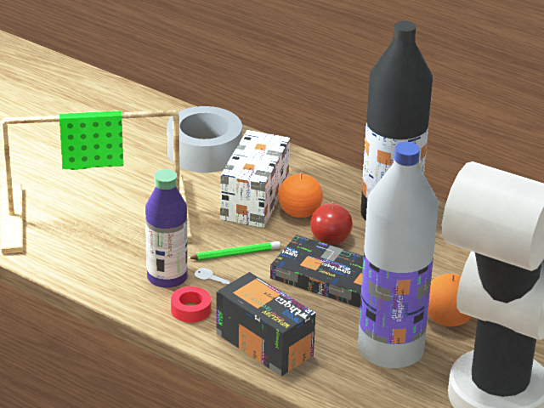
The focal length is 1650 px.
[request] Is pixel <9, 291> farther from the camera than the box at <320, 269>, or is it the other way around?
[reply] Pixel <9, 291>.
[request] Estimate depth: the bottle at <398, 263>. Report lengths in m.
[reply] 2.04 meters.
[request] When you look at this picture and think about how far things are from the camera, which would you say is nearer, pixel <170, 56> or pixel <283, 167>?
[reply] Pixel <283, 167>.
